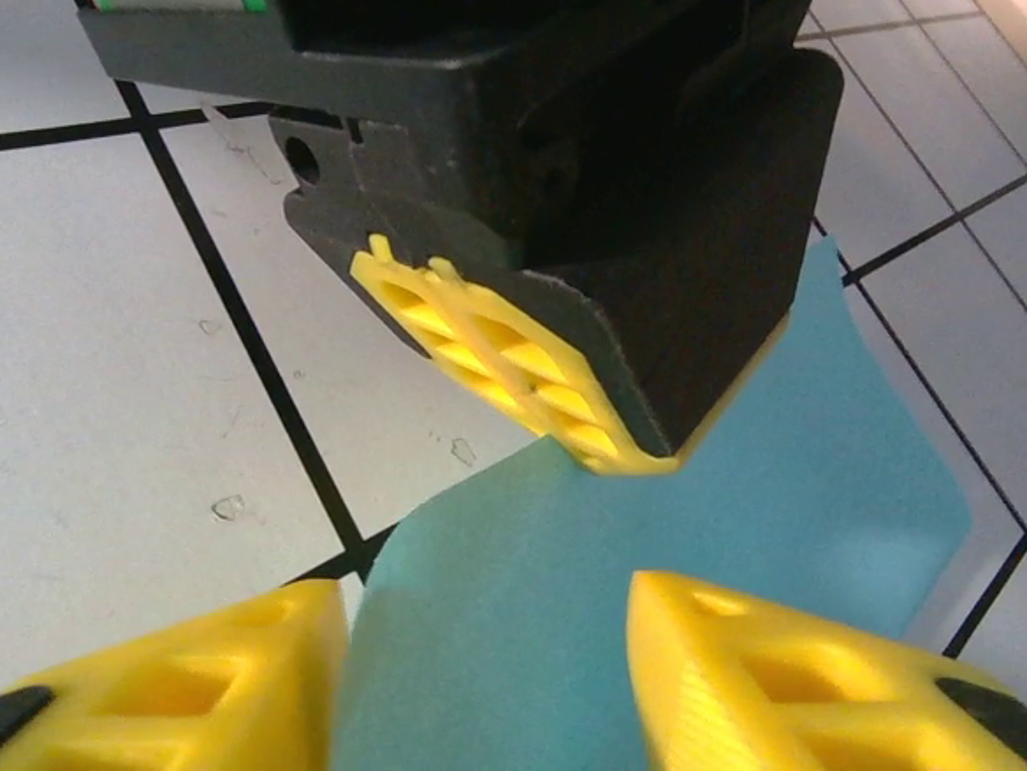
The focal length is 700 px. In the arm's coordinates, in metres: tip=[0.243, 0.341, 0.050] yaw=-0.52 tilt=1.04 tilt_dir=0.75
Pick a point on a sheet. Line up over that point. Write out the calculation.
Sheet: pixel (785, 507)
Spot straight below the gripper: (389, 643)
Gap right in the picture ≈ 0.106 m
Gap up in the picture ≈ 0.036 m
Picture right, in the arm's axes = (cos(yaw), sin(yaw)) = (cos(-0.52), sin(-0.52)) = (0.868, -0.497)
Picture up, in the arm's axes = (-sin(yaw), cos(yaw)) = (0.497, 0.868)
Move = gap right × picture right + gap up × picture up = 0.106 × (0.868, -0.497) + 0.036 × (0.497, 0.868) = (0.110, -0.021) m
Goal = tip + move = (0.243, 0.341) + (0.110, -0.021) = (0.353, 0.320) m
Length of the move = √(0.110² + (-0.021)²) = 0.112 m
Lined up before the move (within 0.02 m)? 0.112 ≥ 0.02, so no
